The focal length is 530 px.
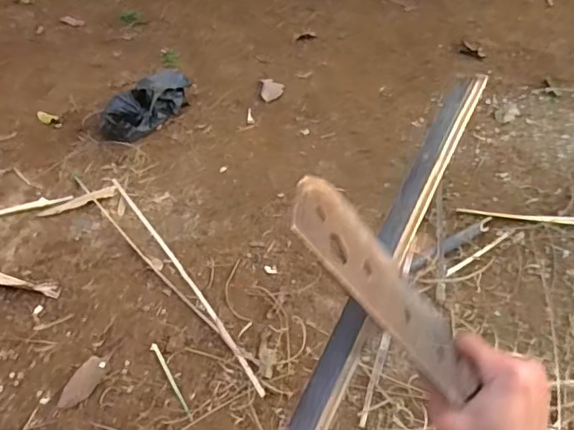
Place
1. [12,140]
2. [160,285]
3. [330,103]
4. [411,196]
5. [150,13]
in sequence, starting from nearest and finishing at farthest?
[411,196] → [160,285] → [12,140] → [330,103] → [150,13]

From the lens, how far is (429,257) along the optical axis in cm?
118.8

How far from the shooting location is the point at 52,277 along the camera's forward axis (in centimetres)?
117.8

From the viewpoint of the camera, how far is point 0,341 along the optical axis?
1072 mm

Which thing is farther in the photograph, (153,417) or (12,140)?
(12,140)

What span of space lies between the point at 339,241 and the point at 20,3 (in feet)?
7.64

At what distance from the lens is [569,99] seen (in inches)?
66.53

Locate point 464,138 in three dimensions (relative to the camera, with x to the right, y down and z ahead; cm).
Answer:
(51.2, -22.0, 154.3)

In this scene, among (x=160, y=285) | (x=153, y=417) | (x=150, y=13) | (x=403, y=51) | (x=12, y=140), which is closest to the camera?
(x=153, y=417)

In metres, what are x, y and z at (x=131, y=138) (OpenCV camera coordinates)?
(-0.444, -0.218, 1.517)

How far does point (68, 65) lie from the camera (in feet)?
5.97

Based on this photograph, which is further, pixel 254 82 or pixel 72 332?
pixel 254 82

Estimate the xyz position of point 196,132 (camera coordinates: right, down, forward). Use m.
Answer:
(-0.265, -0.242, 1.552)

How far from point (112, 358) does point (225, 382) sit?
9.03 inches

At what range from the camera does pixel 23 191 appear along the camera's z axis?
136.1 centimetres

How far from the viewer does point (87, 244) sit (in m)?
1.25

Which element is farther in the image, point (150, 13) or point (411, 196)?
point (150, 13)

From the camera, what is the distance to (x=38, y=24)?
2003mm

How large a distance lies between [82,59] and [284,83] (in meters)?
0.71

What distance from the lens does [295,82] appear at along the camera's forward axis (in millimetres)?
1744

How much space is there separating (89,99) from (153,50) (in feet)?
1.04

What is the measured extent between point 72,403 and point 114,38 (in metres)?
1.38

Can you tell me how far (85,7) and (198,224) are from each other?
50.85 inches
